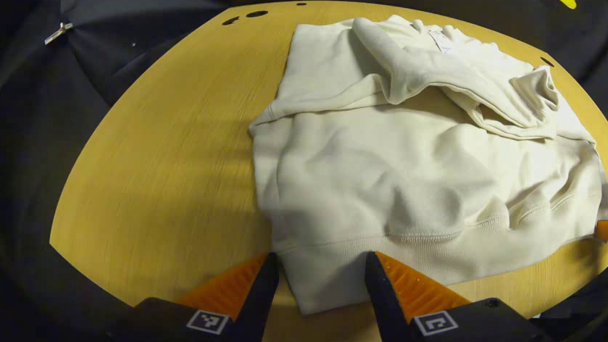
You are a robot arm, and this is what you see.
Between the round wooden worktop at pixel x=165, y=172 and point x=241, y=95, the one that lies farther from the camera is point x=241, y=95.
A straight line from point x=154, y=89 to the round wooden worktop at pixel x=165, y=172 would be one hundred ninety-four millimetres long.
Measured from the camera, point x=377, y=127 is one hundred eighty-eight millimetres away.
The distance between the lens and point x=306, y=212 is one hundred fifty-one millimetres.
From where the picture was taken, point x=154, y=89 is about two hundred eighty-three millimetres away.
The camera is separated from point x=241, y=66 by two hundred eighty-six millimetres.
